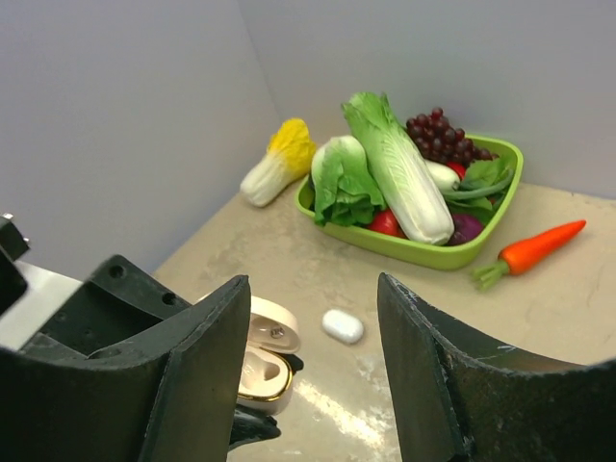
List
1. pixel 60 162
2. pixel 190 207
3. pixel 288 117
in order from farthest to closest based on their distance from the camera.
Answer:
pixel 288 117 > pixel 190 207 > pixel 60 162

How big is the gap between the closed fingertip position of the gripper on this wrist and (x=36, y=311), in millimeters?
151

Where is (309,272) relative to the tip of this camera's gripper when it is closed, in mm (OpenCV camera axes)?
(-10, 46, 526)

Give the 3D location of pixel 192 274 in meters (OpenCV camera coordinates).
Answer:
(-0.248, 0.076, 0.758)

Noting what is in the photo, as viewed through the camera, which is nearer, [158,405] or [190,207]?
[158,405]

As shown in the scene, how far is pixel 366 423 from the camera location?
1.563 feet

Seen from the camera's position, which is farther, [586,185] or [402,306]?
[586,185]

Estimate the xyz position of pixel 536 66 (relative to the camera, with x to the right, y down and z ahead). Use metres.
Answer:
(0.321, -0.247, 0.543)

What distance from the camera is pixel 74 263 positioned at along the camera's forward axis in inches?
27.64

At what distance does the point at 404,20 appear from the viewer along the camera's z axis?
0.61m

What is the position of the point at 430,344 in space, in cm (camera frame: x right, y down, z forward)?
(2.4, 2.3, 8.0)

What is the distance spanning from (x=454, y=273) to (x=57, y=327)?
531 mm

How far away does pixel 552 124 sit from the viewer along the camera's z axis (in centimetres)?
58.5

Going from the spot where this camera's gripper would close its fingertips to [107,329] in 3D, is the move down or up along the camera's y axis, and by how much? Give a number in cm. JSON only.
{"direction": "down", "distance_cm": 3.1}

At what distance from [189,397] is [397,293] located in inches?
2.63

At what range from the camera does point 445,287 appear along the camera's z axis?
0.58 meters

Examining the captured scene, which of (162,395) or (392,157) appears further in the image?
(392,157)

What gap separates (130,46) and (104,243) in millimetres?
367

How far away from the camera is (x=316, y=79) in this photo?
82.2cm

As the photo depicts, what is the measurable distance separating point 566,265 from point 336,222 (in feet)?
1.13

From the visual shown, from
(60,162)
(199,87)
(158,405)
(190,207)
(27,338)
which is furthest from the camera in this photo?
(190,207)

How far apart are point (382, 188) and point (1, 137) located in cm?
58.9

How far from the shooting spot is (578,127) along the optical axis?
564 mm

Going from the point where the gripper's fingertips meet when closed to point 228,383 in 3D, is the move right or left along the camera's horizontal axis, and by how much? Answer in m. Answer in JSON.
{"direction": "left", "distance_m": 0.024}

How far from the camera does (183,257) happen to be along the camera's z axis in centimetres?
80.3

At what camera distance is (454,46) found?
1.949ft

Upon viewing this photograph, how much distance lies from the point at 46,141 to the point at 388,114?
0.56 metres
